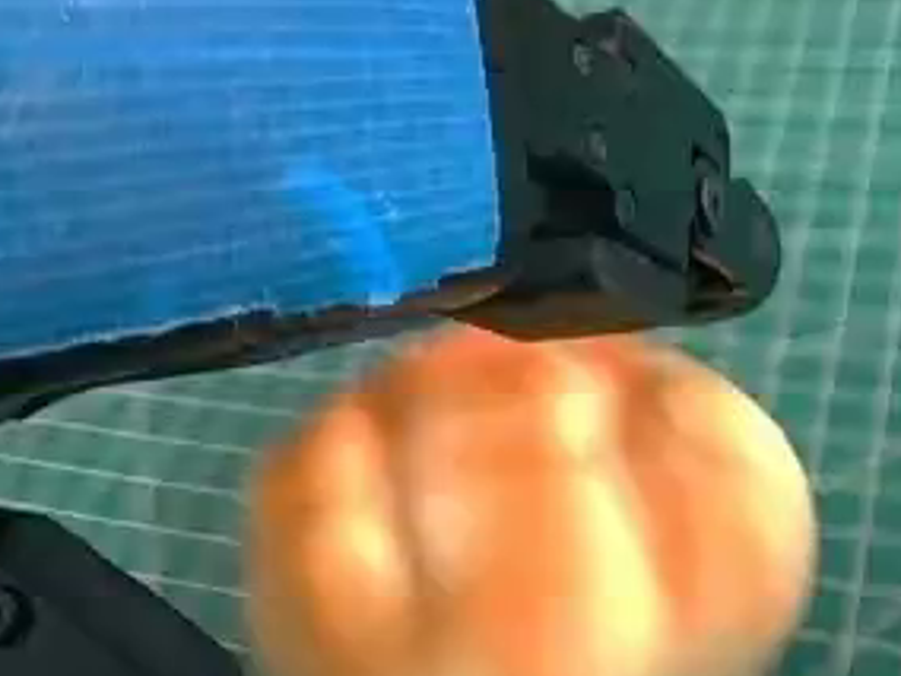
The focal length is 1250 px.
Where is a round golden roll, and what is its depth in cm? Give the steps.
Location: (525, 569)
Edge pixels: (242, 579), (813, 579)
Size in the image = 813 - 242 = 571 px
Physical size: about 7.3 cm
Depth = focal length * physical size / size in the image = 1250 * 7.3 / 571 = 16.0 cm
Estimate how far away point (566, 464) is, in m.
0.148
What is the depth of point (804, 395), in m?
0.219
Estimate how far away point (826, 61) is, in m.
0.277
